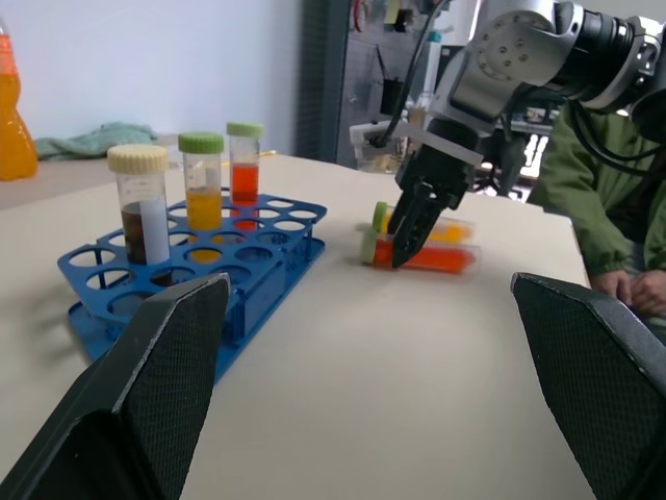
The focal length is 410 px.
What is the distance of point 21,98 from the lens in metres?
0.601

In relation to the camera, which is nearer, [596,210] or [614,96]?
[614,96]

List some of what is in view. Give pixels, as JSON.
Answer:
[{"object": "seated person", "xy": [624, 207]}]

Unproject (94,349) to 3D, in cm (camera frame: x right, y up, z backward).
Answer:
(-14.6, -6.0, -24.9)

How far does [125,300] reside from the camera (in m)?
0.240

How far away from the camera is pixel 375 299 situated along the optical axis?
0.341m

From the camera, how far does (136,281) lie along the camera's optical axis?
24.7 centimetres

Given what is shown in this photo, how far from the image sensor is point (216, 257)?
294mm

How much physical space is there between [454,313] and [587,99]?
203mm

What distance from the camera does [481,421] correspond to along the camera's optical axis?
22.5 centimetres

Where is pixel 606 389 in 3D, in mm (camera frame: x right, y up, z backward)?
(45, -23, -67)

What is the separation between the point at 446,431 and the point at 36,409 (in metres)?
0.211

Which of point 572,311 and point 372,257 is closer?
point 572,311

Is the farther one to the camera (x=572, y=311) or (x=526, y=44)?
(x=526, y=44)

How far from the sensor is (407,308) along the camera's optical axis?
1.087ft

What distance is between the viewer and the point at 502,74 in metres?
0.318

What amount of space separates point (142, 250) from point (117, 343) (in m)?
0.216

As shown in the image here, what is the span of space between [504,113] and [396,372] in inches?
9.61
